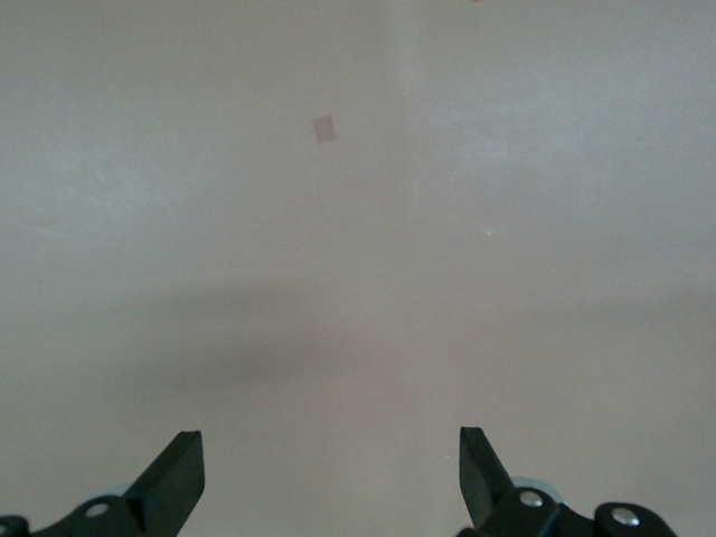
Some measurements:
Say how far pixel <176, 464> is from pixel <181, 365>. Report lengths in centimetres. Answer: Approximately 50.9 cm.
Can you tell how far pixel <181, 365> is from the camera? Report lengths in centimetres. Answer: Approximately 59.4 cm.
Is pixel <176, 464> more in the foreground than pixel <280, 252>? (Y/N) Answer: Y.
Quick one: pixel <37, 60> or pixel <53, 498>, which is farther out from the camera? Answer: Pixel <53, 498>.
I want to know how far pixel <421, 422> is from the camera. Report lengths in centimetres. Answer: Approximately 59.9 cm.
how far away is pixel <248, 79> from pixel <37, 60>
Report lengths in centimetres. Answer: Approximately 26.4 cm.
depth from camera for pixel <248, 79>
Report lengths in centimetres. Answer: Approximately 53.0 cm.
